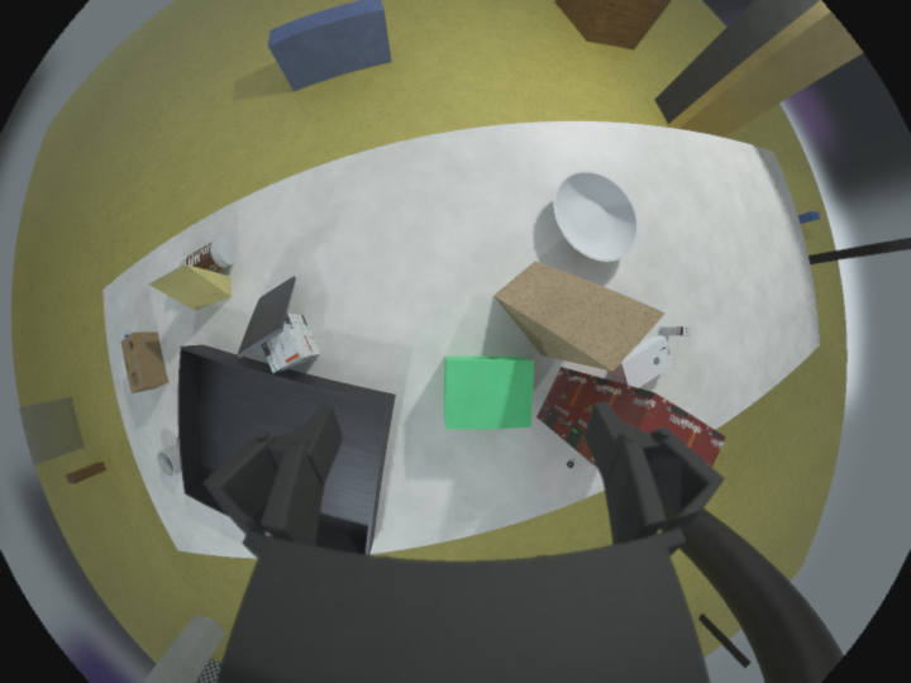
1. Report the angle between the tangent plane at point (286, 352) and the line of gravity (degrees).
90
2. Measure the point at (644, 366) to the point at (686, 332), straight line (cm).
8.6
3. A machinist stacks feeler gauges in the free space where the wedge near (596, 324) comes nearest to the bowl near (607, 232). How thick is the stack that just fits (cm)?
4.4
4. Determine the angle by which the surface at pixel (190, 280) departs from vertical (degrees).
17
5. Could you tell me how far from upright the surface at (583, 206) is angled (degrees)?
90
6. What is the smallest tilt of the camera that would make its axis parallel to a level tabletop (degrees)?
86
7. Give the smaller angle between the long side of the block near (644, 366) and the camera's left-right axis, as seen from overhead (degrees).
24
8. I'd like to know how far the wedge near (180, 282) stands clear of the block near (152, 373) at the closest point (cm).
11.1
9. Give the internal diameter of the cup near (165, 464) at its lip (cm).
4.6
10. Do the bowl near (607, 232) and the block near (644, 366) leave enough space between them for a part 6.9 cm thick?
yes
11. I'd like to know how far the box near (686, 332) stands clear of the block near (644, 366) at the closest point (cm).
1.2
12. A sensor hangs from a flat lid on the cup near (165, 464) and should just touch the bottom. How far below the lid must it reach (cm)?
3.1
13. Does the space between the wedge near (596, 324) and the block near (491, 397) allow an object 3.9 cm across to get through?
no
